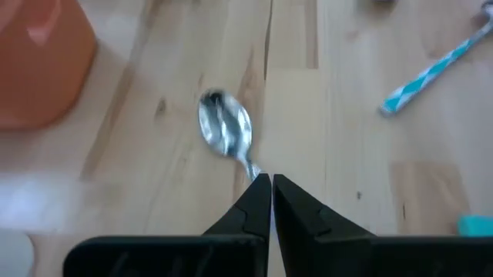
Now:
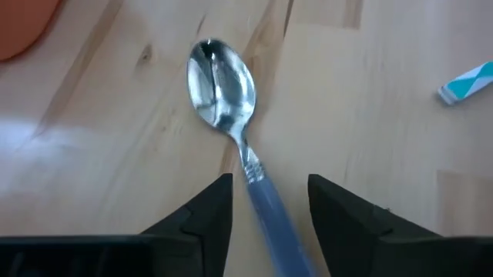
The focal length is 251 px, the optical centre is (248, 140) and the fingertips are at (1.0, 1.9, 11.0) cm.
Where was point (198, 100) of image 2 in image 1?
[209, 137]
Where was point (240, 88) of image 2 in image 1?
[240, 124]
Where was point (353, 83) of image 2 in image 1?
[320, 108]
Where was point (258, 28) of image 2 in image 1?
[244, 77]
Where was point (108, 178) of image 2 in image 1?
[146, 206]
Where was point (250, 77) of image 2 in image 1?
[246, 114]
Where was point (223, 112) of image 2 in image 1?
[229, 144]
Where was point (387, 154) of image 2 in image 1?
[351, 156]
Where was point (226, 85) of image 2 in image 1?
[229, 123]
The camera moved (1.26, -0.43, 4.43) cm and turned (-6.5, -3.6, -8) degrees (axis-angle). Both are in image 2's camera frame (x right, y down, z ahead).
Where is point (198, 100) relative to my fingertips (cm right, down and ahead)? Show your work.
In image 1: (209, 137)
Lens distortion: small
With the camera's turn undone = (209, 137) rotated by (6.5, 3.6, 8) degrees = (227, 104)
Disparity in x = 227 − 198 = 29 px
Pixels from centre = 227 − 248 = -21 px
Depth = (focal length × move right − pixels from centre × move ahead) / disparity = (251 × 1.26 − (-21) × 4.43) / 29 = (316.26 − (-93.03)) / 29 = 409.29 / 29 = 14.1 cm
Right of the camera = (x − centre x) × depth / focal length = (198 − 248) × 14.1 / 251 = -2.8 cm
Down from the camera = (y − centre y) × depth / focal length = (100 − 140) × 14.1 / 251 = -2.2 cm
Offset = (right, down, depth) − fingertips = (-2.8, -2.2, 14.1) − (1.0, 1.9, 11.0) = (-3.8, -4.1, 3.1) cm
If I closed now, would that point be between the fingertips? no
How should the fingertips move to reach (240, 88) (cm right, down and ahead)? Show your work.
In image 1: (240, 124)
Lens distortion: small
With the camera's turn undone = (240, 124) rotated by (6.5, 3.6, 8) degrees = (260, 95)
Disparity in x = 260 − 240 = 20 px
Pixels from centre = 260 − 248 = 12 px
Depth = (focal length × move right − pixels from centre × move ahead) / disparity = (251 × 1.26 − 12 × 4.43) / 20 = (316.26 − 53.16) / 20 = 263.1 / 20 = 13.2 cm
Right of the camera = (x − centre x) × depth / focal length = (240 − 248) × 13.2 / 251 = -0.4 cm
Down from the camera = (y − centre y) × depth / focal length = (88 − 140) × 13.2 / 251 = -2.7 cm
Offset = (right, down, depth) − fingertips = (-0.4, -2.7, 13.2) − (1.0, 1.9, 11.0) = (-1.4, -4.6, 2.2) cm
If I closed now, would that point be between the fingertips? no
